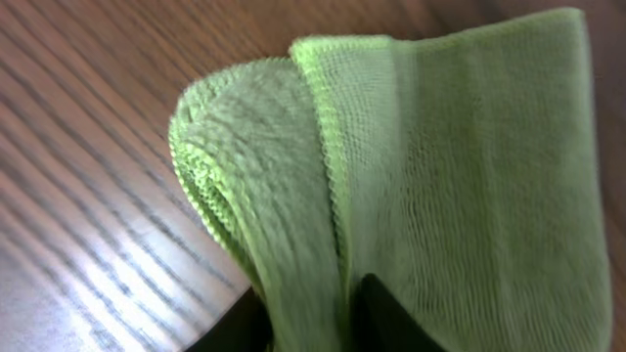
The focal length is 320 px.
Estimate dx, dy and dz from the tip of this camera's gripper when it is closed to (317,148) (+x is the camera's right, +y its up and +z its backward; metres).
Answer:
(0.002, 0.044, -0.015)

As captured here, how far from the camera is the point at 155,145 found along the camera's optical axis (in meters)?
0.135

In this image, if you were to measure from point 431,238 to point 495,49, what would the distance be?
0.286 feet

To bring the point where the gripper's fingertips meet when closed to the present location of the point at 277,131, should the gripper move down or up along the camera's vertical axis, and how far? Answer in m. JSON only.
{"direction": "up", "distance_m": 0.049}

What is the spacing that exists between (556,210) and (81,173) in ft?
0.678

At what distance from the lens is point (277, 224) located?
0.093 metres

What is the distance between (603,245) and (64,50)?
0.823 ft

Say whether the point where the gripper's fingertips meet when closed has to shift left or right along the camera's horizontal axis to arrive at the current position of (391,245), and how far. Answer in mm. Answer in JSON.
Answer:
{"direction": "right", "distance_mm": 32}

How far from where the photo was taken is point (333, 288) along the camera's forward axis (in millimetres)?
94

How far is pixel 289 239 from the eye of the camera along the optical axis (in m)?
0.092

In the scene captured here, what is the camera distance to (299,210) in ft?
0.321

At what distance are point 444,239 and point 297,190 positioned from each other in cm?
7.4

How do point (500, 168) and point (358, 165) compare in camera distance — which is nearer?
point (358, 165)

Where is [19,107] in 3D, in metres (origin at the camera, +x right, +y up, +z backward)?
(-0.121, 0.028, -0.128)

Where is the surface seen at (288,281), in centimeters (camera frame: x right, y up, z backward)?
(-0.8, -2.9, -8.8)

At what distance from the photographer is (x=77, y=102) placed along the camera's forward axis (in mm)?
131

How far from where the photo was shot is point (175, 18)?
0.133 metres

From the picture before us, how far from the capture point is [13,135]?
0.129m

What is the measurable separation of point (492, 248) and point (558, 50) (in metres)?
0.092

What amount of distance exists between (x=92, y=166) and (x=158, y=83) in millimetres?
45

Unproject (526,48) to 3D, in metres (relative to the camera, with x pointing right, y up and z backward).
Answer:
(0.093, 0.057, -0.139)

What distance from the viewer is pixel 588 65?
144 mm

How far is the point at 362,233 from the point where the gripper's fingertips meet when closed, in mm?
31
